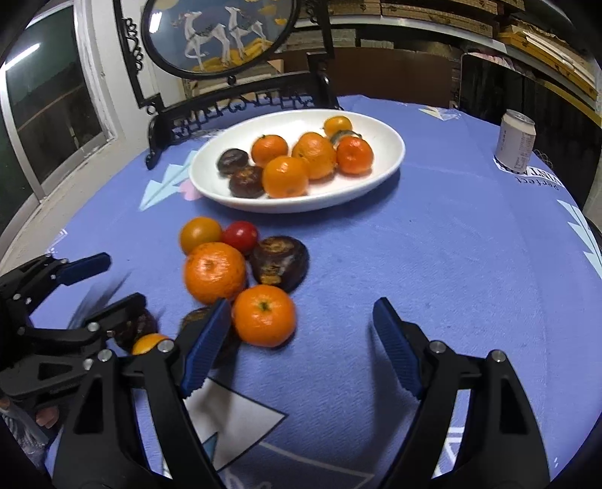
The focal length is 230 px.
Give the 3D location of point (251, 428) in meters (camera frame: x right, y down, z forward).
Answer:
(-0.028, 0.107, 0.095)

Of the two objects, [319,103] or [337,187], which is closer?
[337,187]

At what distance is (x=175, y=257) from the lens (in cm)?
19.3

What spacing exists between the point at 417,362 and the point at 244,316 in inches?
3.59

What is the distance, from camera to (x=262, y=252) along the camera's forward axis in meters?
0.158

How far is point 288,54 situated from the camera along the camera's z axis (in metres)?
0.891

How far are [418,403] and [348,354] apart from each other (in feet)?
0.177

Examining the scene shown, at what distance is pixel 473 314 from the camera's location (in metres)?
0.122

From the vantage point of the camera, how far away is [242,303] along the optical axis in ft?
0.411

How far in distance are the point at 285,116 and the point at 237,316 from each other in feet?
1.069

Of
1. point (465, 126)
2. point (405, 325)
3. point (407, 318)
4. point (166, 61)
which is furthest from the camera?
point (465, 126)

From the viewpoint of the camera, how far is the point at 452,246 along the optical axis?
0.540 feet

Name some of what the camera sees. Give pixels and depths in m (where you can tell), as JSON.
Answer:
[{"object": "small tangerine", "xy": [264, 314], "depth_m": 0.119}, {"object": "white oval plate", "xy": [386, 165]}, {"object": "soda can", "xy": [516, 141]}, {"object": "big tangerine", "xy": [215, 272], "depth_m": 0.137}, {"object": "red tomato", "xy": [240, 237], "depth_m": 0.168}]

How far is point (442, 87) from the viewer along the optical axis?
2.363ft

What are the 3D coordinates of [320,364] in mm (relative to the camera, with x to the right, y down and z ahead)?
(11, 73, 121)

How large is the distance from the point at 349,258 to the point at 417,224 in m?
0.074

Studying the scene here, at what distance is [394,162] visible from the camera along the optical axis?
0.662ft

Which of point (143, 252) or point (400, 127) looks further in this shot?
point (400, 127)
